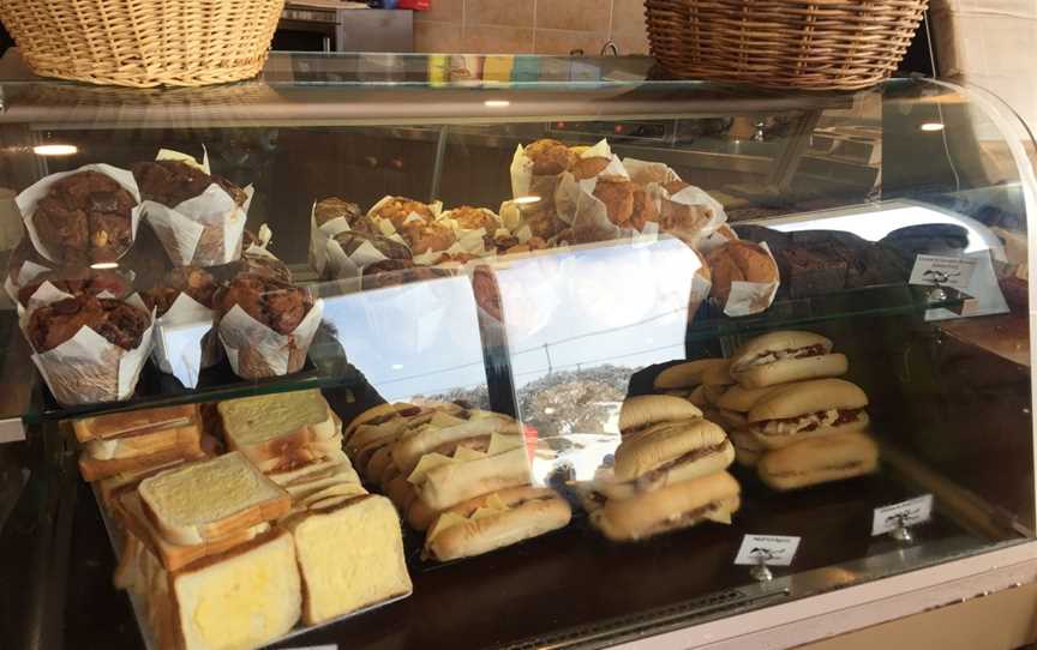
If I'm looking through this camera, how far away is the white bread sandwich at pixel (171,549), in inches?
It's 45.5 inches away.
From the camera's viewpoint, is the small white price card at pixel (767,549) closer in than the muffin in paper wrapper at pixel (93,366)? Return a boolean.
False
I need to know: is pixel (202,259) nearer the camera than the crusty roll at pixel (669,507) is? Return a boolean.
True
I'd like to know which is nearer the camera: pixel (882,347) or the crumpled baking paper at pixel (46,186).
The crumpled baking paper at pixel (46,186) is closest.
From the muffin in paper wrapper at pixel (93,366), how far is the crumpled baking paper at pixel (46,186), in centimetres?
About 16.7 centimetres.
